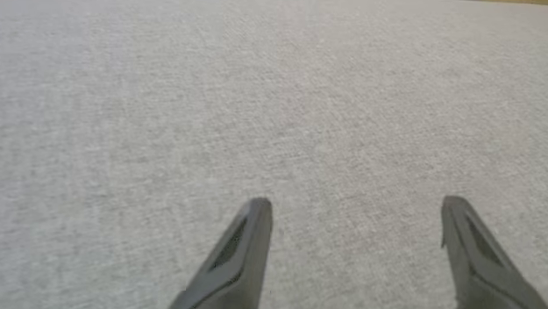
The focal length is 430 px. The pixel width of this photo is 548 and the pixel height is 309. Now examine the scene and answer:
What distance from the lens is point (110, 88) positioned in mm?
189

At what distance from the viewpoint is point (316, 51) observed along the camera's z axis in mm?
235

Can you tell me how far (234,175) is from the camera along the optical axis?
0.495 feet

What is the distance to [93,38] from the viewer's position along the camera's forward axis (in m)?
0.230

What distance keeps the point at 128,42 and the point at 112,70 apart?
0.108 feet

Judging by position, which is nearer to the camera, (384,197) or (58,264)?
(58,264)

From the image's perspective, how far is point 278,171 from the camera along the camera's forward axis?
154 mm

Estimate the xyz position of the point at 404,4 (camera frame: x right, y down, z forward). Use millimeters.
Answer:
(108, -124, 348)

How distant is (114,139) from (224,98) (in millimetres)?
47

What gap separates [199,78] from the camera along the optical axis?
0.200 m

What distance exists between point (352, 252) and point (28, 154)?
0.110 meters

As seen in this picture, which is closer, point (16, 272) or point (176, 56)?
point (16, 272)

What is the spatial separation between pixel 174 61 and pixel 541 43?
0.861ft

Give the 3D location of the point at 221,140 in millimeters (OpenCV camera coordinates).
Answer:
(-19, -5, 165)

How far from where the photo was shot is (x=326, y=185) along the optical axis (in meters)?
0.150

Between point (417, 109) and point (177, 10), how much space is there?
0.536 feet

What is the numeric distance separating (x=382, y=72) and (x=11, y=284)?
0.581ft

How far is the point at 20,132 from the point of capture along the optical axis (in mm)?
163

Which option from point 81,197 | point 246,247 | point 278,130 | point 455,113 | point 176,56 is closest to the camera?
point 246,247

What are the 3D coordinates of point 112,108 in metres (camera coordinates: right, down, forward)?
(-0.060, -0.017, 0.178)

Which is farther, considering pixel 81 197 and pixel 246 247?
pixel 81 197

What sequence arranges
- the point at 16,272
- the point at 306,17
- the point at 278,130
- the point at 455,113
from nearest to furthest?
the point at 16,272 → the point at 278,130 → the point at 455,113 → the point at 306,17

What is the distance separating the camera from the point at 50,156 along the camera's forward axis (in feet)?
0.506
